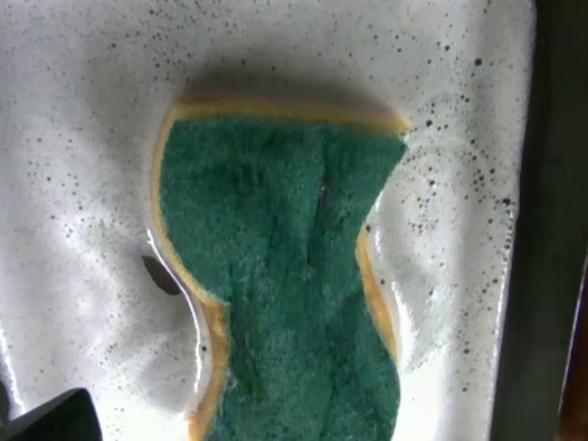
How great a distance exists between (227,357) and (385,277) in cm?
6.2

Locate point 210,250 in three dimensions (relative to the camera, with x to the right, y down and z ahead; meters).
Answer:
(-0.021, 0.008, 0.134)

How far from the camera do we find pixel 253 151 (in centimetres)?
12.6

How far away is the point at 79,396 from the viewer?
0.095m

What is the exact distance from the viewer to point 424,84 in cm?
15.7

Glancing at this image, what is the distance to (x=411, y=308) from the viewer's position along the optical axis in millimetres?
180

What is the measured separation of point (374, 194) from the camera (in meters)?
0.137

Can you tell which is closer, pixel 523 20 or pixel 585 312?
pixel 523 20

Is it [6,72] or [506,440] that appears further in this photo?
[506,440]

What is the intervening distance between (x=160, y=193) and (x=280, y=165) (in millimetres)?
30

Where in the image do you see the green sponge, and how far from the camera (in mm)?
(281, 280), 139 mm

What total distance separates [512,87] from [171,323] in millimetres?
137

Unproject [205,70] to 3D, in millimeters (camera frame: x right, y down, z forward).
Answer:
(-25, -43, 150)

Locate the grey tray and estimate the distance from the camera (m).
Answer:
(473, 48), 0.155 m

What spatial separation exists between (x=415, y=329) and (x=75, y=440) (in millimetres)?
124

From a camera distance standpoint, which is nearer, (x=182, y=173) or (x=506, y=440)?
(x=182, y=173)

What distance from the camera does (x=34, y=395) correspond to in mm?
174

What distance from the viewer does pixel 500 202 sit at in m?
0.170

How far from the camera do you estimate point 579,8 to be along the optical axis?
14.4 centimetres
